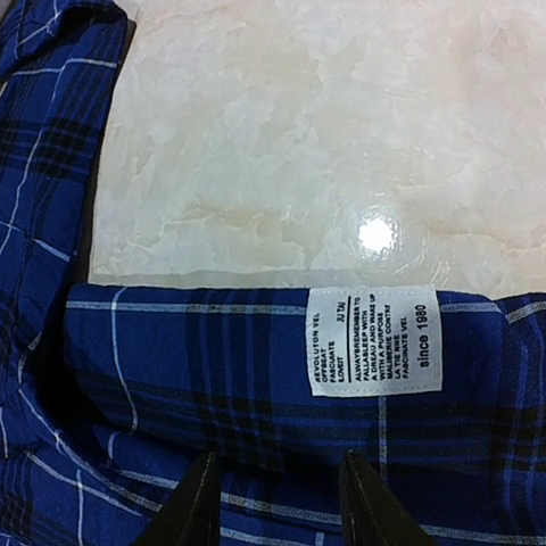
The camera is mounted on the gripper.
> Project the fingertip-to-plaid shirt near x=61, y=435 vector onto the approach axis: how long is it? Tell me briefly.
Around 0.042 m forward.
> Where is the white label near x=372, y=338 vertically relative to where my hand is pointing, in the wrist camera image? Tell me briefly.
Nudge it 0.009 m up.
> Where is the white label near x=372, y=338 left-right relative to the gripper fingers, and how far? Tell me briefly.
Estimate: 0.034 m right.
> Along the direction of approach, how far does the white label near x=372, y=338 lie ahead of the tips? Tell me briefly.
About 0.049 m.
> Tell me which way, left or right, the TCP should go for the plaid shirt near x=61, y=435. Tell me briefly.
Left for the plaid shirt near x=61, y=435.
